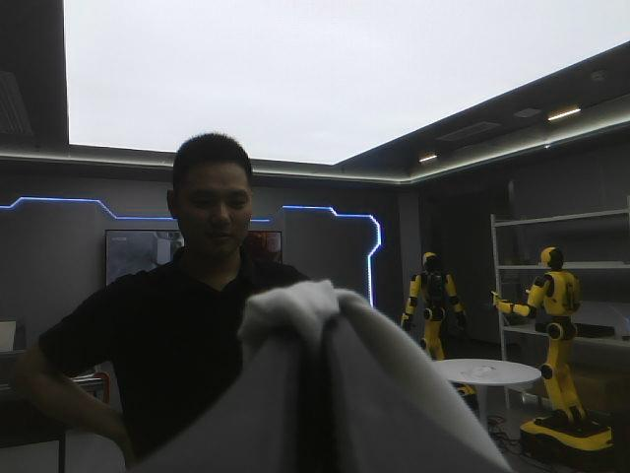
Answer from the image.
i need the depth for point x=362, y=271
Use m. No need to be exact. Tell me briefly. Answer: The photo places point x=362, y=271 at a depth of 4.7 m.
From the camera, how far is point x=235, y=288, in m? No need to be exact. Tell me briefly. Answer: By my estimate, point x=235, y=288 is 0.9 m from the camera.
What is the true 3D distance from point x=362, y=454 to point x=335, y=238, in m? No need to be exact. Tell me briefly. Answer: Going straight from point x=362, y=454 to point x=335, y=238 covers 4.6 m.
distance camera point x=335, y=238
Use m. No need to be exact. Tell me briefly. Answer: Point x=335, y=238 has a depth from the camera of 4.7 m.
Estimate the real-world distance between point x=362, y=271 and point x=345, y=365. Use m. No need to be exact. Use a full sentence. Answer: Measured point to point, point x=362, y=271 and point x=345, y=365 are 4.7 m apart.
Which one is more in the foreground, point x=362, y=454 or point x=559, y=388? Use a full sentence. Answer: Point x=362, y=454 and point x=559, y=388 differ in depth, and the closer of them is point x=362, y=454.
